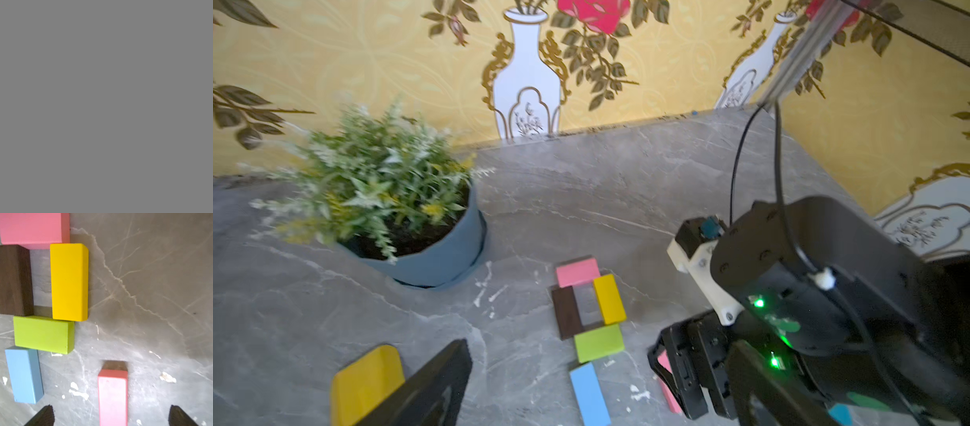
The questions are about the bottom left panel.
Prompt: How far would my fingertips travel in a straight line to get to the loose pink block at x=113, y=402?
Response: Approximately 1.7 in.

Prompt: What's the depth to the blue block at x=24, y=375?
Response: I'd estimate 5.9 in.

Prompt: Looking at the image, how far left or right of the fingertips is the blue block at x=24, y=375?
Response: 3.7 in left, more or less.

